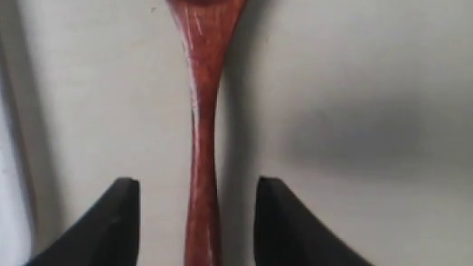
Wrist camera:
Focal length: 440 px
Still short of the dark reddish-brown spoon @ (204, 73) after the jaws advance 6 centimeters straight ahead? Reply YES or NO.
NO

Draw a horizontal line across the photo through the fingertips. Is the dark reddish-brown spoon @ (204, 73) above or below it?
above

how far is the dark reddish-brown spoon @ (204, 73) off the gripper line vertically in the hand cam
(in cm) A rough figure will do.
3 centimeters up

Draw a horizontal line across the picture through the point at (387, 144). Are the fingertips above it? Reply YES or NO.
NO

